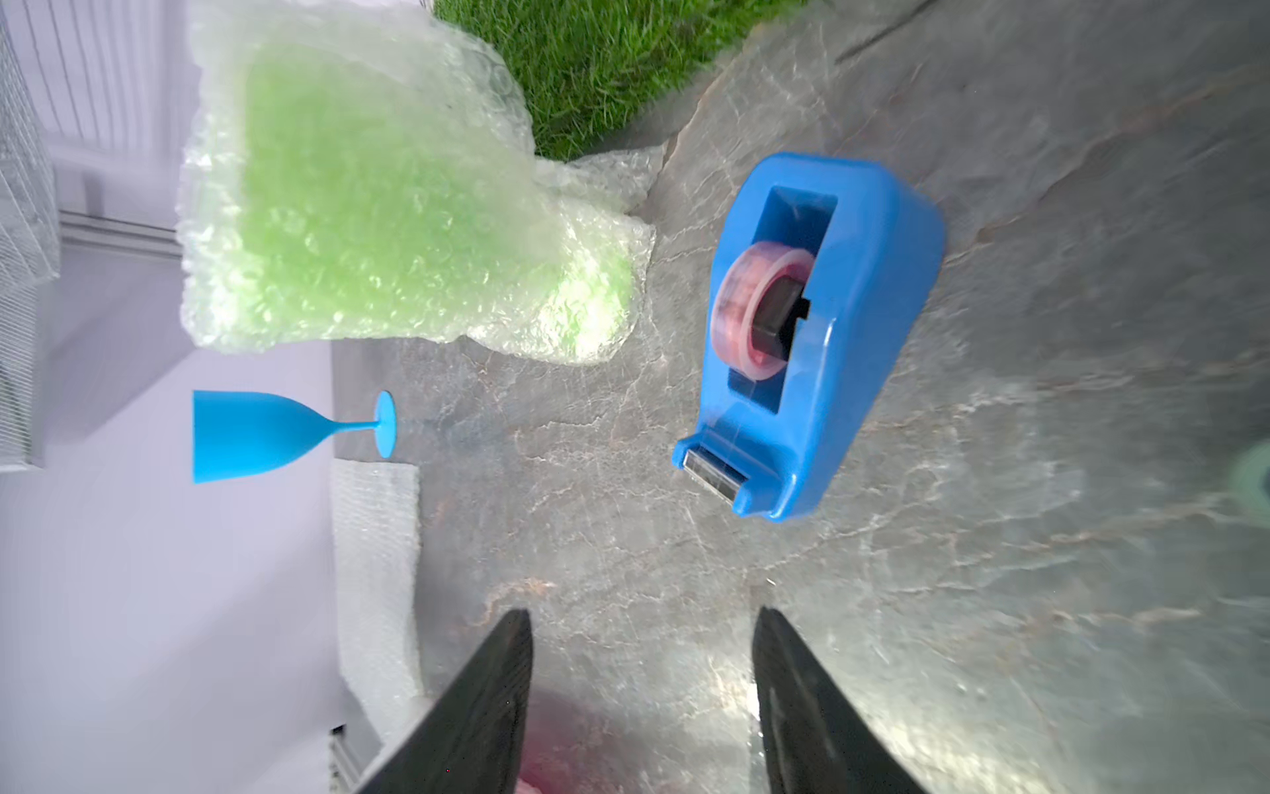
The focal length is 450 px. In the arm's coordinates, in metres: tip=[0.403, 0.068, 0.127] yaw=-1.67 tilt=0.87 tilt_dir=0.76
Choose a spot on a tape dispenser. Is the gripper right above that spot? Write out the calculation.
Tape dispenser: at (845, 329)
Spot straight below the gripper: (825, 538)
Gap right in the image ≈ 0.023 m
Gap up in the image ≈ 0.068 m
Image right, in the arm's axes = (cos(yaw), sin(yaw)) = (cos(-1.67), sin(-1.67)) = (-0.099, -0.995)
Image up, in the arm's axes = (-sin(yaw), cos(yaw)) = (0.995, -0.099)
Move = gap right * image right + gap up * image up = 0.023 * (-0.099, -0.995) + 0.068 * (0.995, -0.099) = (0.065, -0.030) m
Goal = tip + move = (0.403, 0.068) + (0.065, -0.030) = (0.468, 0.038) m
Distance to move = sqrt(0.065^2 + (-0.030)^2) = 0.072 m
Lined up (within 0.02 m)? 0.072 >= 0.02, so no
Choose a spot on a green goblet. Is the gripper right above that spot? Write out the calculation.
Green goblet: at (385, 206)
Spot straight below the gripper: (825, 538)
Gap right in the image ≈ -0.093 m
Gap up in the image ≈ 0.108 m
Image right, in the arm's axes = (cos(yaw), sin(yaw)) = (cos(-1.67), sin(-1.67)) = (-0.099, -0.995)
Image up, in the arm's axes = (-sin(yaw), cos(yaw)) = (0.995, -0.099)
Move = gap right * image right + gap up * image up = -0.093 * (-0.099, -0.995) + 0.108 * (0.995, -0.099) = (0.117, 0.082) m
Goal = tip + move = (0.403, 0.068) + (0.117, 0.082) = (0.520, 0.150) m
Distance to move = sqrt(0.117^2 + 0.082^2) = 0.143 m
Lined up (within 0.02 m)? 0.143 >= 0.02, so no
